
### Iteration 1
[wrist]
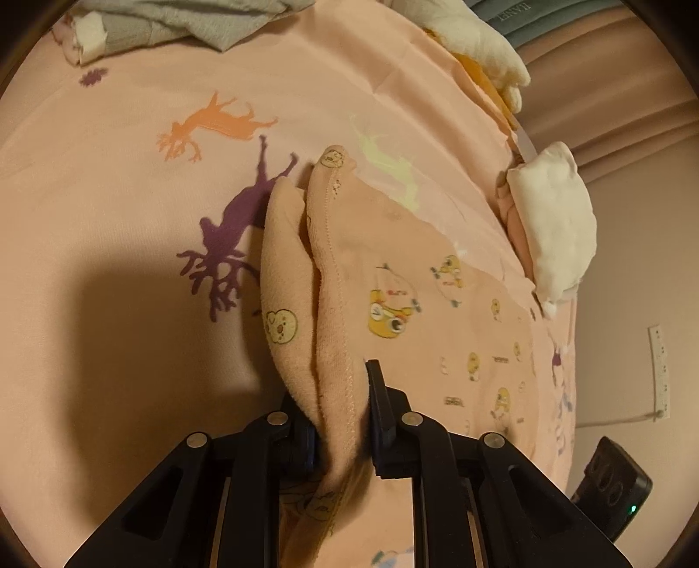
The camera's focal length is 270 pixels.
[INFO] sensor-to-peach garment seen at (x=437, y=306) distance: 7.2 inches

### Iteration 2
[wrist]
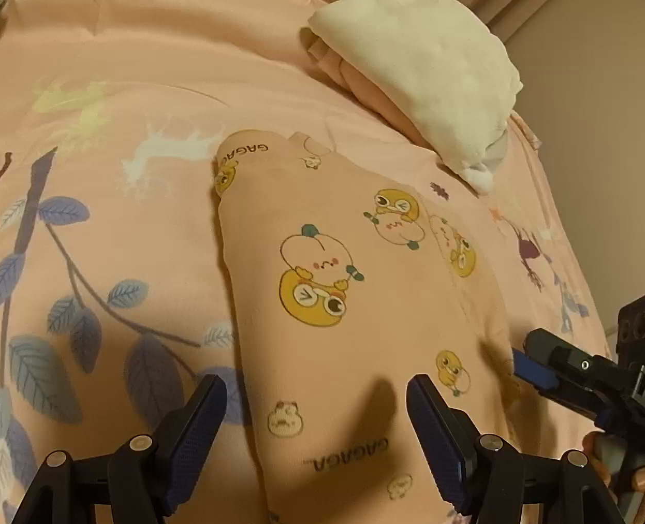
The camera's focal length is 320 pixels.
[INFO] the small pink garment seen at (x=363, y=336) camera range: 5.4 inches
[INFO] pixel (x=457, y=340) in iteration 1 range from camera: 7.6 inches
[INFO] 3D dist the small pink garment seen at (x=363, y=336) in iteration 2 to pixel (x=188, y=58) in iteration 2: 11.2 inches

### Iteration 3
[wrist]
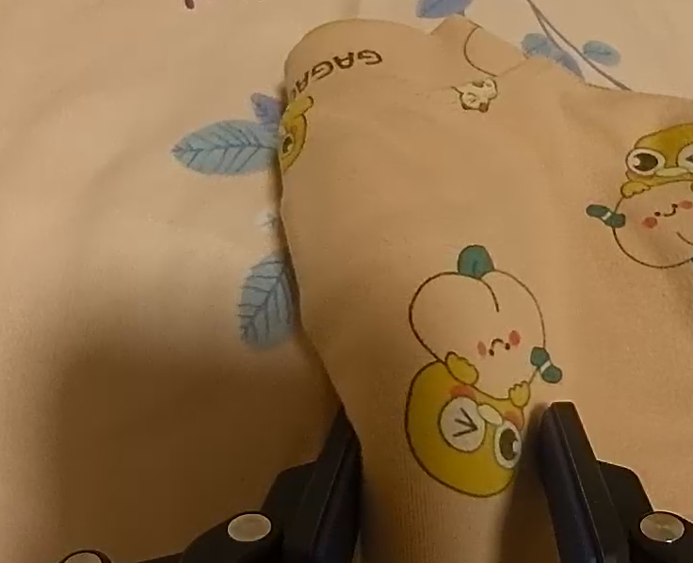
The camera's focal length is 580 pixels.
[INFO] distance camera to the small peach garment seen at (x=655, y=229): 5.3 inches

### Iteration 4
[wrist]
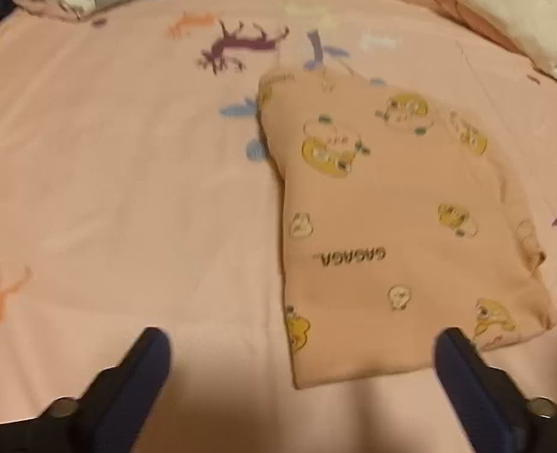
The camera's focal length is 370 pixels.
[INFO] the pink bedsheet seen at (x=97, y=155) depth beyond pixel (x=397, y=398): 2.9 inches
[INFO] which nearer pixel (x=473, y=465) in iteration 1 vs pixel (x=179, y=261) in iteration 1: pixel (x=473, y=465) in iteration 1
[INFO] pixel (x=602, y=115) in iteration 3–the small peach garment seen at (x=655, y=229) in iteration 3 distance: 1.6 inches
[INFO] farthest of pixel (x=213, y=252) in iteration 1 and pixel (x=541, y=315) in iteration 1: pixel (x=541, y=315) in iteration 1
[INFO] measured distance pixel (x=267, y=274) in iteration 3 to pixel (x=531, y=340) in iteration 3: 2.6 inches
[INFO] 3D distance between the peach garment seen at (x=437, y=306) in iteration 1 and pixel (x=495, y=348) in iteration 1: 4.3 inches
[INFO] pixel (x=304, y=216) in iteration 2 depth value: 6.0 inches
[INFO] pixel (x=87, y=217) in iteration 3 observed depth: 5.5 inches
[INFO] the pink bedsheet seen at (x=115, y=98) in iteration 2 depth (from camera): 6.7 inches
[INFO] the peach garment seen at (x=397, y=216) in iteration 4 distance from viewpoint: 7.9 inches
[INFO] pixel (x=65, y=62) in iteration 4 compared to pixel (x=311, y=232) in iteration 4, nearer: pixel (x=311, y=232) in iteration 4
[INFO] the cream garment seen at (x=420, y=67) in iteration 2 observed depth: 11.3 inches
